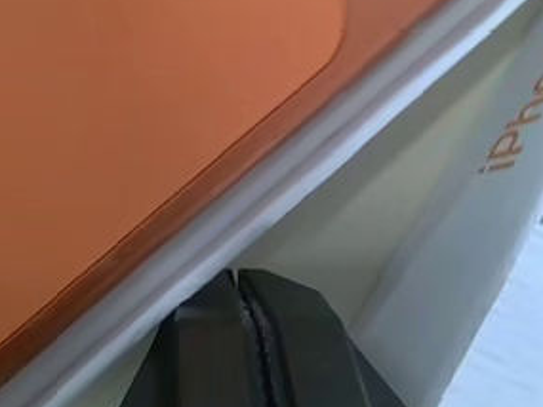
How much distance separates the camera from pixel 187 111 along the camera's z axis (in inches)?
3.41

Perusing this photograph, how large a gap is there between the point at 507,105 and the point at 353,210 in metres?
0.030

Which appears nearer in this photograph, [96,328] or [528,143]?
[96,328]

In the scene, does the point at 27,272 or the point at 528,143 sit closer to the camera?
the point at 27,272

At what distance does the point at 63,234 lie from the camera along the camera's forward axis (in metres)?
0.081

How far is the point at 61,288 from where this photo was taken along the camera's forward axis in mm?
79

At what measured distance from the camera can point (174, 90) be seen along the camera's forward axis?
0.284ft

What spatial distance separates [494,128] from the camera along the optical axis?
11.8cm

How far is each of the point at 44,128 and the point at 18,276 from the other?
1.7cm

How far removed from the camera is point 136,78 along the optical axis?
3.36 inches

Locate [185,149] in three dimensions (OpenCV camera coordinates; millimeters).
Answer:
(-10, -6, 86)

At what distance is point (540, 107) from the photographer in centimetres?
11.8

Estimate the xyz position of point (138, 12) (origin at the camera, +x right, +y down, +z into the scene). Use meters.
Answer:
(-0.015, -0.022, 0.086)

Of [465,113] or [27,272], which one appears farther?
[465,113]

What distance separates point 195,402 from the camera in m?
0.065

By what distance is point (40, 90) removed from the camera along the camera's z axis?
8.1 cm

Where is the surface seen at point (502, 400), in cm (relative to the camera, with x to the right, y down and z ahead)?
(3.2, 2.8, 10.8)

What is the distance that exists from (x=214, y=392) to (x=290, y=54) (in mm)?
43

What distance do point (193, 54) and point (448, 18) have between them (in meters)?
0.034

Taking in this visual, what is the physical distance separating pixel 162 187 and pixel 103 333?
0.060ft
